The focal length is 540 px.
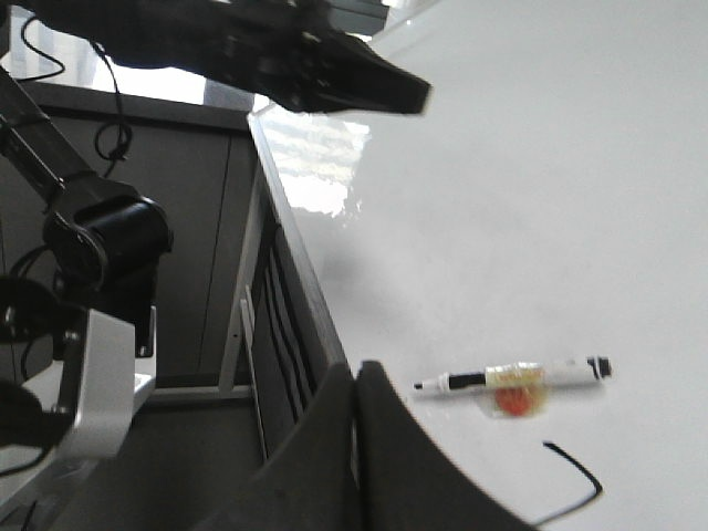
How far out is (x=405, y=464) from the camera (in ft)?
0.239

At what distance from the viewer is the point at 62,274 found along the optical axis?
49.8cm

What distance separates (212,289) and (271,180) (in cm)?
55.3

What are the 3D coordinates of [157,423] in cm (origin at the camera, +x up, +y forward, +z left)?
(-41.5, 133.8, 49.2)

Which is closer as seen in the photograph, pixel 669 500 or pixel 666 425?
pixel 669 500

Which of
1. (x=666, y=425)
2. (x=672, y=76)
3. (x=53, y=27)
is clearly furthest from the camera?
(x=672, y=76)

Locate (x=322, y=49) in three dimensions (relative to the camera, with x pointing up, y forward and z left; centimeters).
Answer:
(12.2, 32.4, 2.1)

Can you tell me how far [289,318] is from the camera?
70.9cm

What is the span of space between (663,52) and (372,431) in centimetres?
58.4

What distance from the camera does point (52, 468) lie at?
0.497 metres

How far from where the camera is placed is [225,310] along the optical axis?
127.6cm

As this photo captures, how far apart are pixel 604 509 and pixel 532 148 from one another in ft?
1.113

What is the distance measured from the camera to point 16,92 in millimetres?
549

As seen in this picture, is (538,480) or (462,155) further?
(462,155)

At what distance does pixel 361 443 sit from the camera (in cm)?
8.4

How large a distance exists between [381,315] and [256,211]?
2.173 ft

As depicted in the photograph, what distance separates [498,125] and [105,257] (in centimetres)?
41.7

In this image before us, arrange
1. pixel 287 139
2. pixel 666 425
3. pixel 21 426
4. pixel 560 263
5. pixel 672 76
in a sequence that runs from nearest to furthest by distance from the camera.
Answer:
1. pixel 21 426
2. pixel 666 425
3. pixel 560 263
4. pixel 672 76
5. pixel 287 139

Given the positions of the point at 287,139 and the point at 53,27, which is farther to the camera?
the point at 287,139

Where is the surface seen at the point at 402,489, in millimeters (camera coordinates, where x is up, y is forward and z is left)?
(-29, 68, -5)

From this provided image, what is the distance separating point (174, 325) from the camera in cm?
127.3

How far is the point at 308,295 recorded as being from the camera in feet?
1.802

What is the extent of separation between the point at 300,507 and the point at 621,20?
0.675 m
